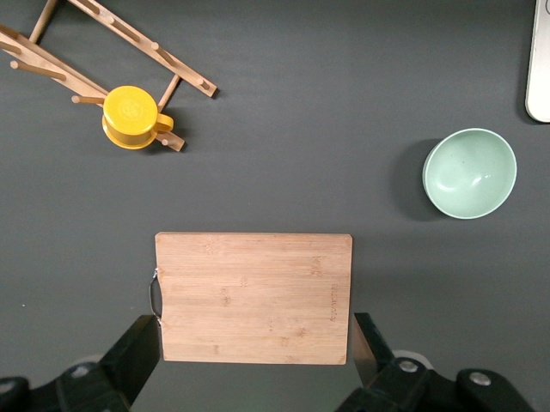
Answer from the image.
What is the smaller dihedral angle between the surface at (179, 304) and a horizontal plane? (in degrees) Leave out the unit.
1
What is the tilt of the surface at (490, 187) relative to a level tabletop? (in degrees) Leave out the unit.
56
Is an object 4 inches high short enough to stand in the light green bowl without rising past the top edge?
no
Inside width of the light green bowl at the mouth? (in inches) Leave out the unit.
5
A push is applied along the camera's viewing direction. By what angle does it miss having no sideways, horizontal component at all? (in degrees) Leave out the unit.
9
